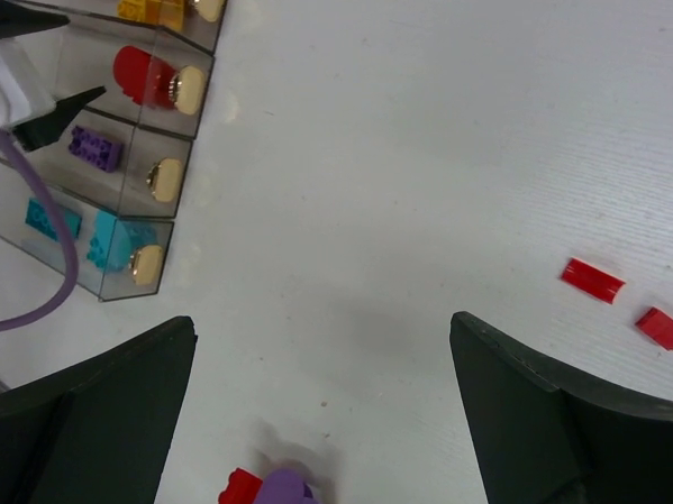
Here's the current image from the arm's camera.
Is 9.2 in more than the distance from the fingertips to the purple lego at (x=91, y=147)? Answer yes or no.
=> no
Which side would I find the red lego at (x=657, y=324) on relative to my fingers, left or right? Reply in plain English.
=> Going by the photo, right.
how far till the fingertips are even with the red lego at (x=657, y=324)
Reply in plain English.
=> The red lego at (x=657, y=324): 2.4 in.
